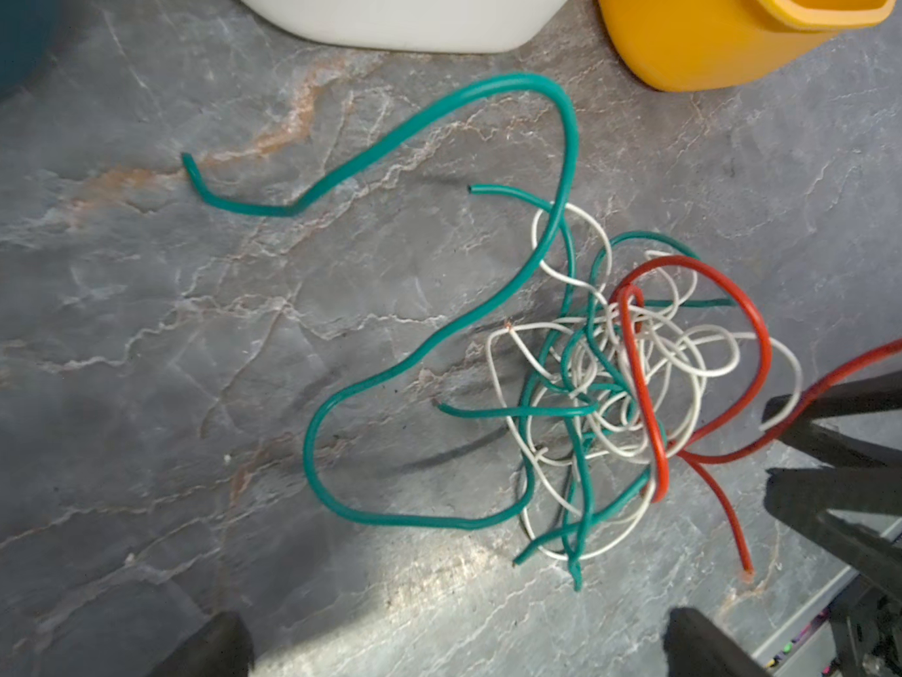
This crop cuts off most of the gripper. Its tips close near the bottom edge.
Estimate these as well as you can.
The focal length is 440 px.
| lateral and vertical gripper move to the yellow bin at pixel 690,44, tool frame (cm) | right 11.1 and up 12.7 |
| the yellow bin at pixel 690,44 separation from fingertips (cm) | 24.4 |
